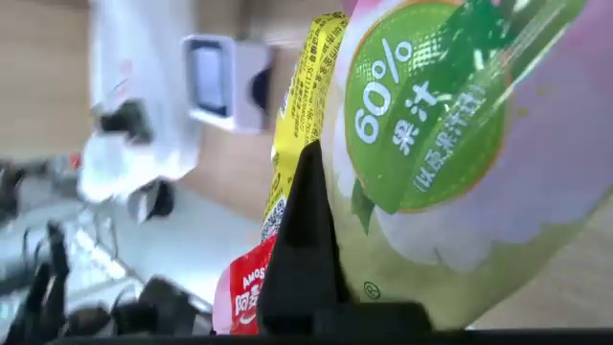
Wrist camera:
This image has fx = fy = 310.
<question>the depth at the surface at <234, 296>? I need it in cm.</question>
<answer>12.2 cm</answer>
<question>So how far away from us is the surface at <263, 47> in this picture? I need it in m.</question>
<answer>0.404 m</answer>
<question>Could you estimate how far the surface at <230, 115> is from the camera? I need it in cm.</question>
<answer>39.7 cm</answer>
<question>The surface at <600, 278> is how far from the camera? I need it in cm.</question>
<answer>24.0 cm</answer>
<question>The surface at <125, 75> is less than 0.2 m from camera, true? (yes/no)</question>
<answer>no</answer>
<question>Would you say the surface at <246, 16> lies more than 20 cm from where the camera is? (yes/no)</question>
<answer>yes</answer>
